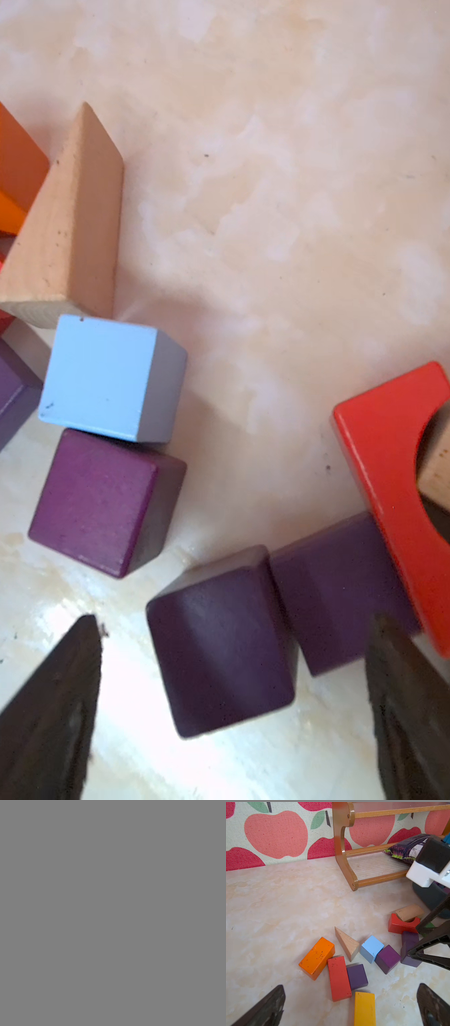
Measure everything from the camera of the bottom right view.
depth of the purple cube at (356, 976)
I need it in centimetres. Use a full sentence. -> The distance between the lens and the purple cube at (356, 976) is 21.1 centimetres.
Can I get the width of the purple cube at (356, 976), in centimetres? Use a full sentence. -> To fit around the purple cube at (356, 976), the fingers should spread 2.9 centimetres.
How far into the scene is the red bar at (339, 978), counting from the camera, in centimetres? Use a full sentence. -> From the viewpoint of this photo, the red bar at (339, 978) is 20.8 centimetres away.
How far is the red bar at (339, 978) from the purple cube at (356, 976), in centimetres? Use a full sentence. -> The actual distance between the red bar at (339, 978) and the purple cube at (356, 976) is close to 2.9 centimetres.
